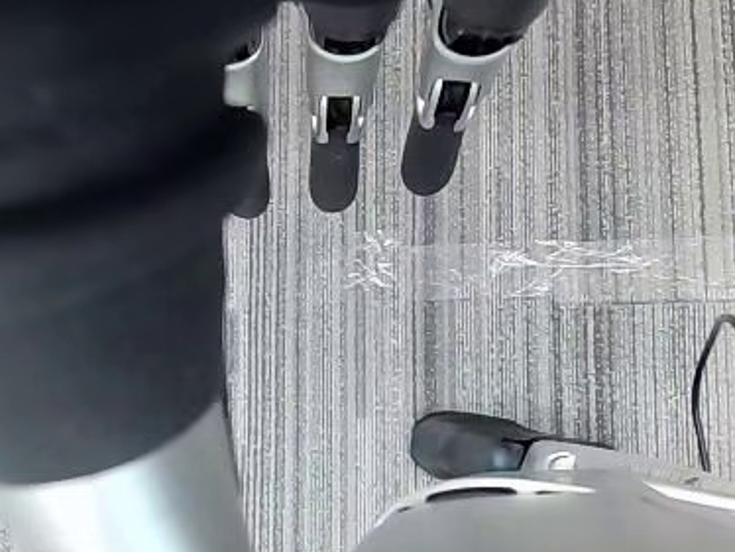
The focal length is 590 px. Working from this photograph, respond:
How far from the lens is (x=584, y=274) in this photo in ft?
2.023

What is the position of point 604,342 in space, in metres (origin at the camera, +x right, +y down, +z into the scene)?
(0.219, 0.065, 0.604)

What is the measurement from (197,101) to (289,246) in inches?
24.38

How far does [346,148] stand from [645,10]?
569mm

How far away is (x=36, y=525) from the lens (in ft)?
0.179

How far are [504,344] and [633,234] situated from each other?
155 millimetres

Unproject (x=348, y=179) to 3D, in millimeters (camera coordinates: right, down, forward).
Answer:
(-7, -32, 207)

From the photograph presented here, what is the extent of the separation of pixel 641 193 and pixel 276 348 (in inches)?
15.22

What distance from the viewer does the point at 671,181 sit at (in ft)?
2.034

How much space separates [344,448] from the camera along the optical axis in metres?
0.619

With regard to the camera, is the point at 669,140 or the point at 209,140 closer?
the point at 209,140

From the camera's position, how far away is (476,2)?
126mm

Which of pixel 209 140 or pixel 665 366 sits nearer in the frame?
pixel 209 140

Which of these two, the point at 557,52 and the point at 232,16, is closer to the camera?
the point at 232,16

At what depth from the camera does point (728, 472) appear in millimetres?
574

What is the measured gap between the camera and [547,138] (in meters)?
0.642

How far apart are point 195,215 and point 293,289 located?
0.609 m

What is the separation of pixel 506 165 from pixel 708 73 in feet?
0.625

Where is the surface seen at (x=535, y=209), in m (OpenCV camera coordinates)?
(0.161, -0.064, 0.633)

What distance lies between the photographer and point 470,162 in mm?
650

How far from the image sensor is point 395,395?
2.038 feet
